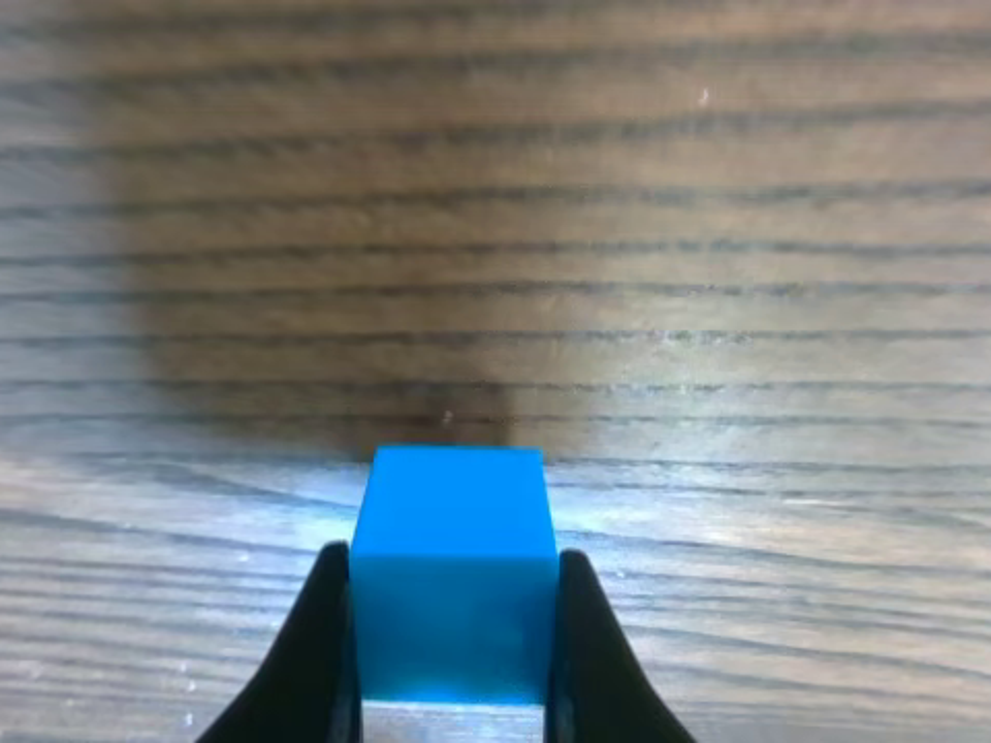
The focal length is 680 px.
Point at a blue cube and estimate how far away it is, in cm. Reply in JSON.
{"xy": [453, 547], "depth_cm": 8.4}
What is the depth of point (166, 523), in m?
0.124
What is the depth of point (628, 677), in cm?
6.6
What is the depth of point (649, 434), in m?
0.117
